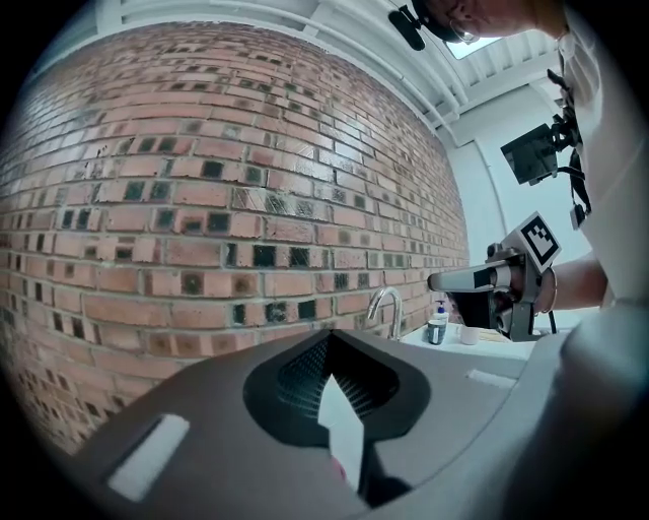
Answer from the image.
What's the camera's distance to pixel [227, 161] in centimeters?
27.2
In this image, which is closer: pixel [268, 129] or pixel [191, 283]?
pixel [191, 283]
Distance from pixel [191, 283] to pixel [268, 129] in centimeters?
41.0
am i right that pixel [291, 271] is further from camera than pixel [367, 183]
No.
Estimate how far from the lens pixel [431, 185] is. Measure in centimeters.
77.7
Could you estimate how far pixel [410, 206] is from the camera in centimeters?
60.4
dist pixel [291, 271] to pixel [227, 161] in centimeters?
28.8
